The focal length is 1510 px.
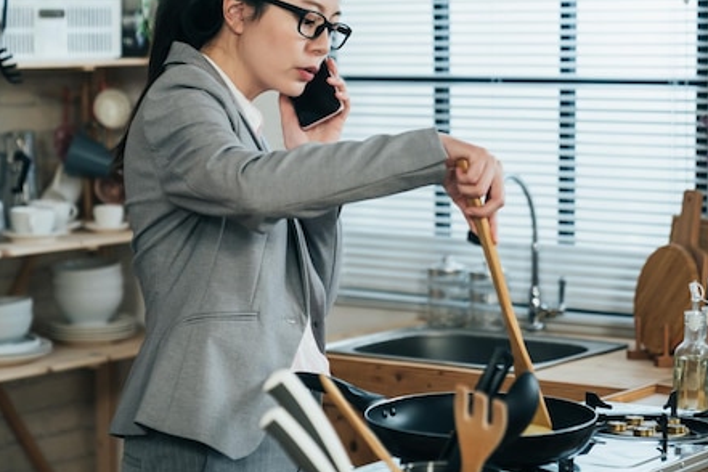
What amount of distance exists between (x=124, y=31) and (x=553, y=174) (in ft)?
4.36

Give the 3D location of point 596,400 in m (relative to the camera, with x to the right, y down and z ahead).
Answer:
(0.40, 0.27, 2.51)

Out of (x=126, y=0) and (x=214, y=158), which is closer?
(x=214, y=158)

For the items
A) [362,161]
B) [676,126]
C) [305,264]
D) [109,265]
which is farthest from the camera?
[109,265]

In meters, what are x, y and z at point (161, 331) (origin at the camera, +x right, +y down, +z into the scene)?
(-0.30, 0.15, 2.38)

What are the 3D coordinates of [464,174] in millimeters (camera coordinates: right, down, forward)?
(151, -85, 2065)

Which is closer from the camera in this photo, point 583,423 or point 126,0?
point 583,423

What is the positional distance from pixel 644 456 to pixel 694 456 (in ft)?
0.25

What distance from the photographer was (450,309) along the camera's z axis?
4.06 m

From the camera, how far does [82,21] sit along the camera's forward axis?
4.23m

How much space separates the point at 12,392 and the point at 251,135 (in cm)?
240

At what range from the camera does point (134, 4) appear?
15.1 feet

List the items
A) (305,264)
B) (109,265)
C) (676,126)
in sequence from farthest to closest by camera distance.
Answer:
(109,265) → (676,126) → (305,264)

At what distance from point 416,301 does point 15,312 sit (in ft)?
3.66

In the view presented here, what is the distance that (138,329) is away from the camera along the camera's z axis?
4588mm

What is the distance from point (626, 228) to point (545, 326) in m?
0.33

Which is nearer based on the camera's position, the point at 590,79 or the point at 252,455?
the point at 252,455

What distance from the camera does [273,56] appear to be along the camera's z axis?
2405 millimetres

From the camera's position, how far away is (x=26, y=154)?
14.2ft

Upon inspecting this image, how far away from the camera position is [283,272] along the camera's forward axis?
94.9 inches

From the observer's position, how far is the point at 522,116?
4.06 meters

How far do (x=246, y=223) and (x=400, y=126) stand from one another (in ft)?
7.02

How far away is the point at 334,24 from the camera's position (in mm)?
2457
